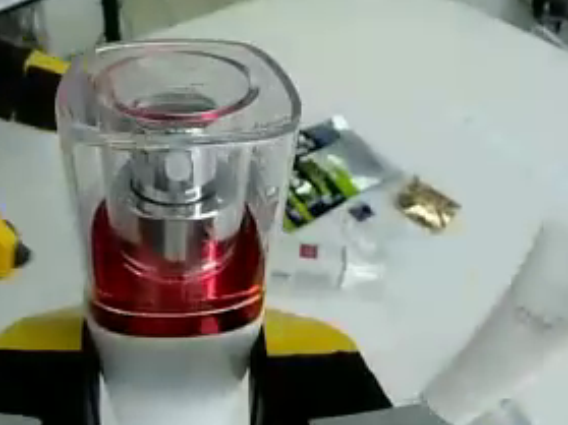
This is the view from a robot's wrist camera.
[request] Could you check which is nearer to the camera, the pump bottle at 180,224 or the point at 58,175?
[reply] pump bottle at 180,224
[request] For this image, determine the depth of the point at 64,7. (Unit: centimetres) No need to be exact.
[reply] 171
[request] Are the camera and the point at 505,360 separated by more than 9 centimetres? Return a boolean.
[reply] True
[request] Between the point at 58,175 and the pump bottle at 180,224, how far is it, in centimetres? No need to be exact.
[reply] 38
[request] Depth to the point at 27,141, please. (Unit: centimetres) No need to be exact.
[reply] 42
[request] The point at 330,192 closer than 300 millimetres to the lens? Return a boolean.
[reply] False
